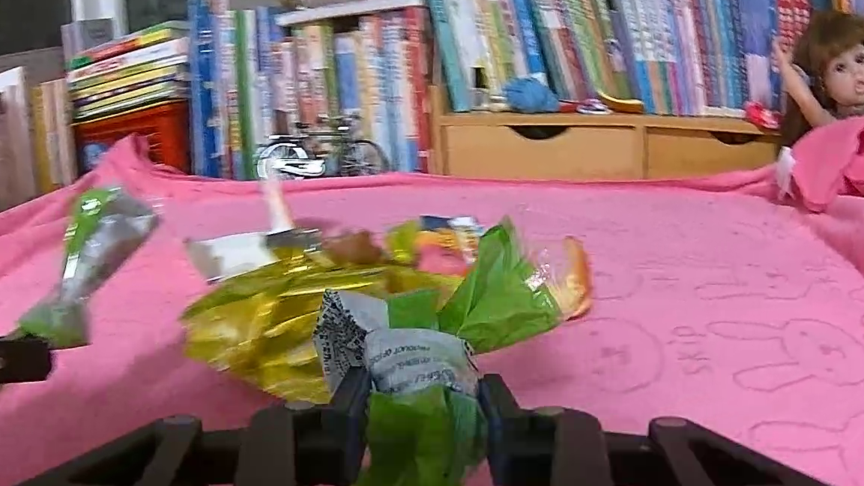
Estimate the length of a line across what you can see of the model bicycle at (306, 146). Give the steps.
True span ≈ 16.4 cm
Edge pixels: (260, 149), (376, 143)
Span in pixels = √((376 − 260)² + (149 − 143)²) = 116 px
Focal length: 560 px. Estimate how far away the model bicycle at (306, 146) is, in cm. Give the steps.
Distance from the camera = focal length × true span / span in pixels = 560 × 16.4 / 116 = 79.2 cm
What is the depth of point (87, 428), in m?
0.25
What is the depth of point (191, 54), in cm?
71.9
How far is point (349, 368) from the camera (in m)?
0.14
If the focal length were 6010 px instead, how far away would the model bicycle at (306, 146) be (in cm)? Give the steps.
Distance from the camera = focal length × true span / span in pixels = 6010 × 16.4 / 116 = 849.7 cm
